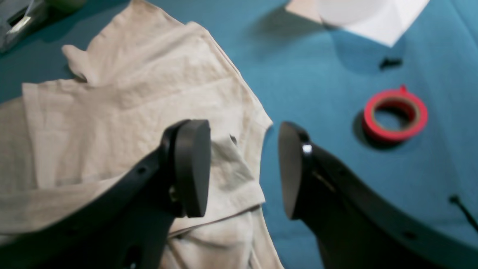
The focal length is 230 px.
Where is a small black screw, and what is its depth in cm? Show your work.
Location: (390, 62)
Edge pixels: (380, 64), (401, 59)
Apparent span = sqrt((401 - 380)**2 + (64 - 59)**2) = 22 px
Actual span ~ 2.2 cm
Distance from the camera = focal length * actual span / apparent span = 230 * 2.2 / 22 = 23.0 cm
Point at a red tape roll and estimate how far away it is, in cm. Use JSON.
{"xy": [394, 115], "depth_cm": 21.8}
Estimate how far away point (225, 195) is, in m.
0.223
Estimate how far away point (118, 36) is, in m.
0.348
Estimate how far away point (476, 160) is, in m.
0.191
